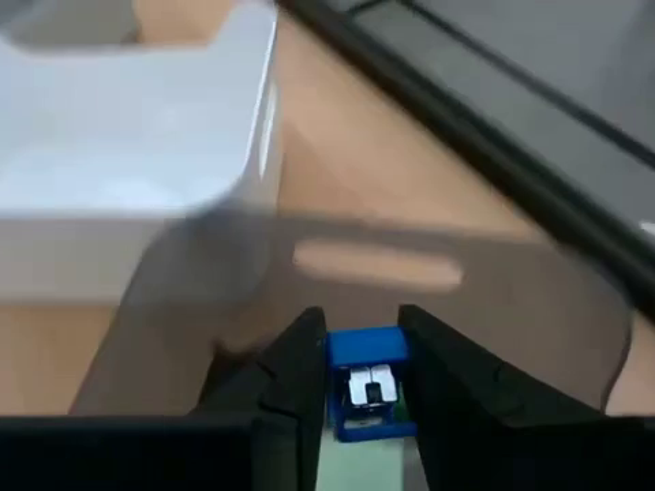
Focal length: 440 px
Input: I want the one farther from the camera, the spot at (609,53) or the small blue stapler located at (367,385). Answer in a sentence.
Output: When the spot at (609,53) and the small blue stapler located at (367,385) are compared by camera distance, the farther is the spot at (609,53).
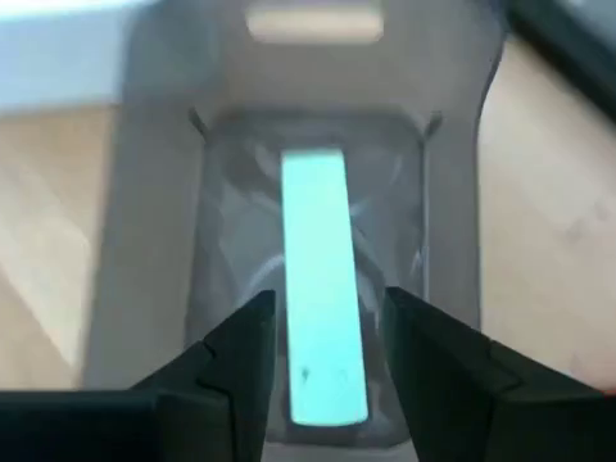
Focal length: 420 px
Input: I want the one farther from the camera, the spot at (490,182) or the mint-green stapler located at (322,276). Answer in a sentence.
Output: When the spot at (490,182) and the mint-green stapler located at (322,276) are compared by camera distance, the farther is the spot at (490,182).
